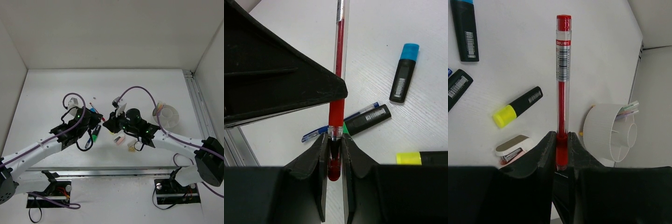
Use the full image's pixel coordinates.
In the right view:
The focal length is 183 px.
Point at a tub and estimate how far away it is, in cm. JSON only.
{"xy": [605, 133], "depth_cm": 41.9}
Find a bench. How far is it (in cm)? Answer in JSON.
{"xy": [514, 56], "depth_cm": 30.6}
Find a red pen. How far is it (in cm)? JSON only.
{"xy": [563, 84], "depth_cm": 11.9}
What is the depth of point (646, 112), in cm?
77.7
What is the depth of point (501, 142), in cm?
30.7
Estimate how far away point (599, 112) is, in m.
0.457
